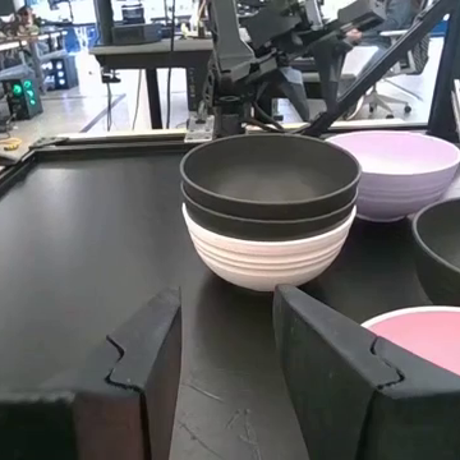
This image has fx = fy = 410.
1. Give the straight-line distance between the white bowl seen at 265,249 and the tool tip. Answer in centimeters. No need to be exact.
20 centimeters
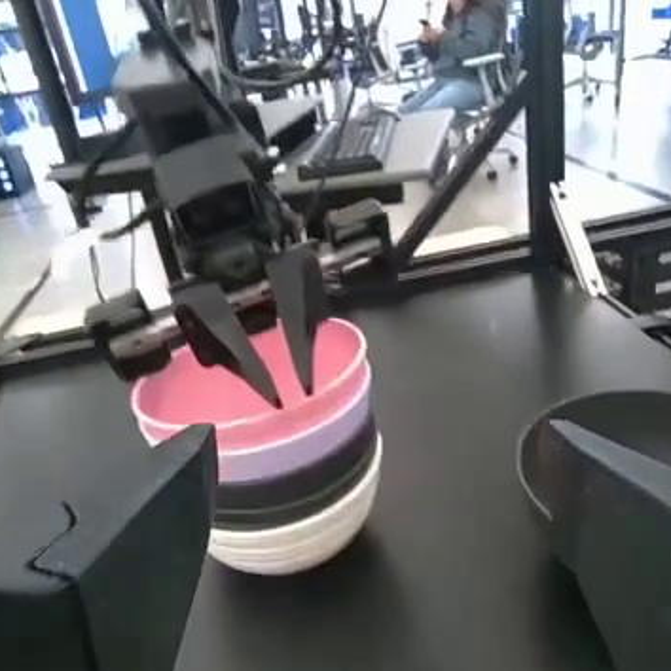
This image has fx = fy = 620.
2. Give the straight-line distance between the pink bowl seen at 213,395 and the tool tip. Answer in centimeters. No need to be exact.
32 centimeters
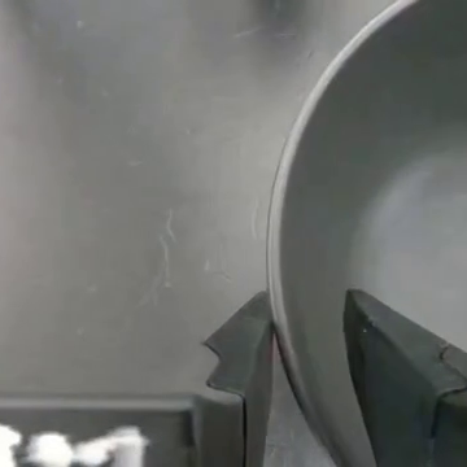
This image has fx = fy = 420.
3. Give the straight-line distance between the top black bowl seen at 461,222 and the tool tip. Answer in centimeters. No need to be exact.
8 centimeters
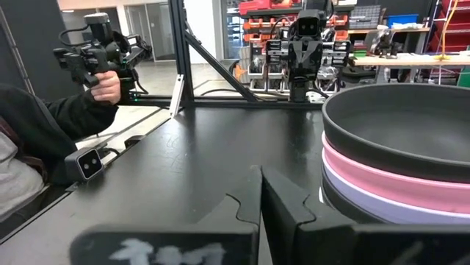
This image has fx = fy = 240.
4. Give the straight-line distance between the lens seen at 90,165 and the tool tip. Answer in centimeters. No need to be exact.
41 centimeters
